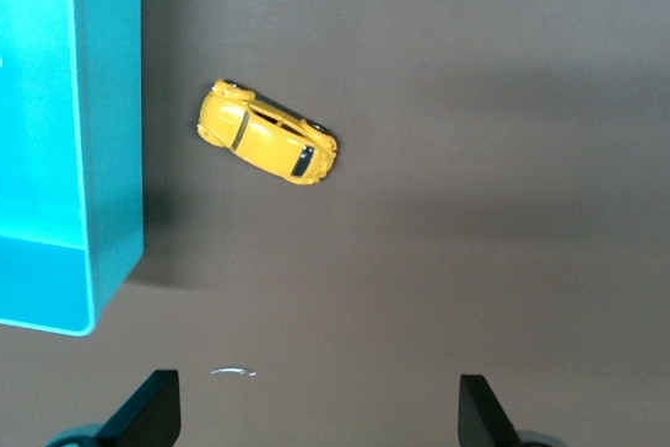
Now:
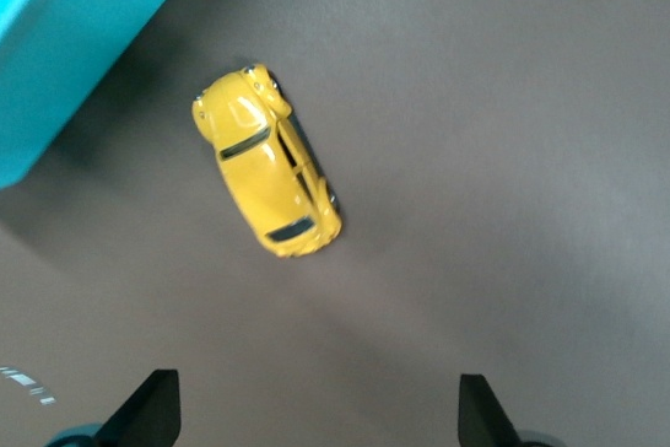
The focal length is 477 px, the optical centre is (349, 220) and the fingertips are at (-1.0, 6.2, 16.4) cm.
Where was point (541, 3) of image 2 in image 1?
out of view
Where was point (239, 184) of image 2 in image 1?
[255, 157]
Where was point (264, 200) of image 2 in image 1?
[274, 156]
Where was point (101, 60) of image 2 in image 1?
[133, 145]
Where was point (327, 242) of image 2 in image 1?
[334, 155]
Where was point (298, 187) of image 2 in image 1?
[287, 133]
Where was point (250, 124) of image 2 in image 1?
[235, 118]
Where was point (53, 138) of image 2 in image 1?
[142, 215]
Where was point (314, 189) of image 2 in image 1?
[300, 128]
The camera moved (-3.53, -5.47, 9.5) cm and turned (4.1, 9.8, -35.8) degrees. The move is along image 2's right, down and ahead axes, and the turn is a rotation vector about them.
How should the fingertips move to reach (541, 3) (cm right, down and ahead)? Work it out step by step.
Match in image 1: out of view, so can't triangulate
Depth by eye ≈ 23.8 cm
Right of the camera = (x - centre x) * depth / focal length = (541 - 349) * 23.8 / 477 = 9.6 cm
Down from the camera = (y - centre y) * depth / focal length = (3 - 220) * 23.8 / 477 = -10.8 cm
From the fingertips = (right, down, depth) - fingertips = (9.6, -10.8, 23.8) - (-1.0, 6.2, 16.4) = (10.6, -17.0, 7.4) cm
Between the fingers? no
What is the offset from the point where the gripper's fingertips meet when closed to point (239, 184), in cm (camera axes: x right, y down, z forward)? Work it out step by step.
Match in image 1: (255, 157)
Lens distortion: small
Corrected for the turn = (255, 157) rotated by (-4.1, -9.8, 35.8) degrees = (220, 118)
Shift in y = 118 - 184 = -66 px
Pixels from centre = 118 - 220 = -102 px
Depth = (focal length * move down - pixels from centre * move ahead) / shift = (477 * (-5.47) - (-102) * 9.5) / (-66) = (-2609.19 - (-969)) / (-66) = -1640.19 / (-66) = 24.9 cm
Right of the camera = (x - centre x) * depth / focal length = (239 - 349) * 24.9 / 477 = -5.7 cm
Down from the camera = (y - centre y) * depth / focal length = (184 - 220) * 24.9 / 477 = -1.9 cm
From the fingertips = (right, down, depth) - fingertips = (-5.7, -1.9, 24.9) - (-1.0, 6.2, 16.4) = (-4.7, -8.1, 8.5) cm
Between the fingers? no
